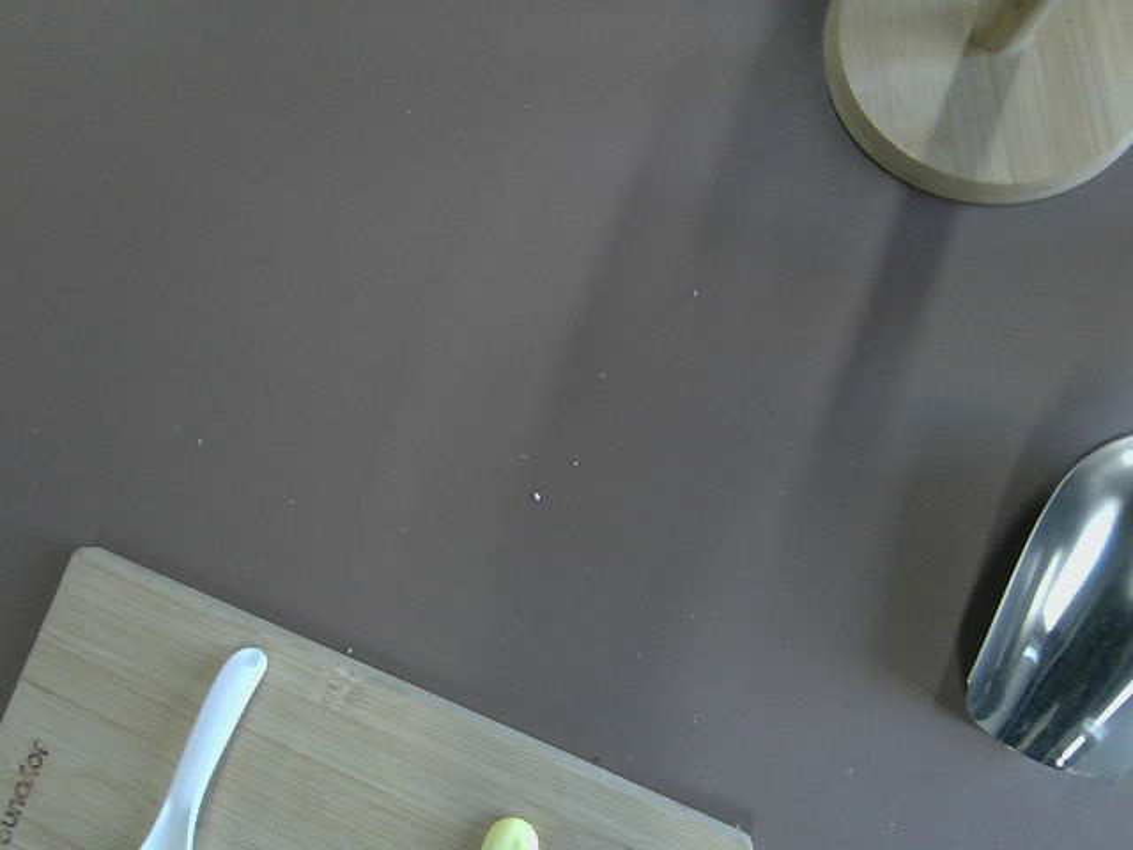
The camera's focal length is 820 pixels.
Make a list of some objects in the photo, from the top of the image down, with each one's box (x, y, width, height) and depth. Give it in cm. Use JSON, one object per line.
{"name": "round wooden stand", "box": [825, 0, 308, 204], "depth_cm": 36.3}
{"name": "metal scoop", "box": [967, 436, 166, 343], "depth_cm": 32.5}
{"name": "wooden cutting board", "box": [0, 549, 752, 301], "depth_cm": 35.4}
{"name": "white spoon", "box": [140, 648, 127, 202], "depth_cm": 34.7}

